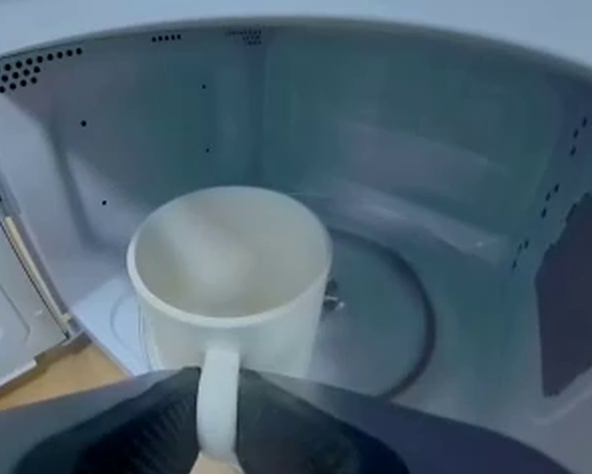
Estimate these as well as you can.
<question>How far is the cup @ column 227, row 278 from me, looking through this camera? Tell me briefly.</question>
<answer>Estimated at 0.147m.</answer>
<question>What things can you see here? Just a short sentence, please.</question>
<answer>I can see a white mug, a microwave interior with a round turntable, and the dark fingers of a gripper.</answer>
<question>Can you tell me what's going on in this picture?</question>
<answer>A gripper with dark fingers is holding a white mug by its handle at the opening of a microwave.</answer>
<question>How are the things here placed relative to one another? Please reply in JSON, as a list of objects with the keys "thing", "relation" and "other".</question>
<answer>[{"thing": "mug handle", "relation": "between", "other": "gripper fingers"}, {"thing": "turntable", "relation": "in", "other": "microwave"}]</answer>
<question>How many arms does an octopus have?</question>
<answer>An octopus has eight arms.</answer>
